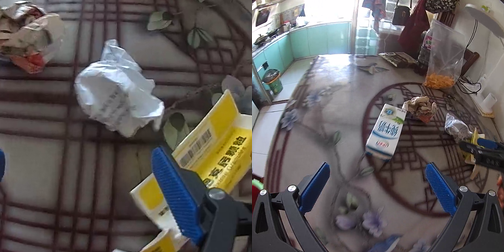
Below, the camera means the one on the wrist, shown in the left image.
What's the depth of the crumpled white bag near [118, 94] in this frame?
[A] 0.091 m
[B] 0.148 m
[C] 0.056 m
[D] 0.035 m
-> [B] 0.148 m
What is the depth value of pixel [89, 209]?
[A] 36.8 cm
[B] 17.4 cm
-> [B] 17.4 cm
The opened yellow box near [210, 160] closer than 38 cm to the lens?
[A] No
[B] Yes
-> [B] Yes
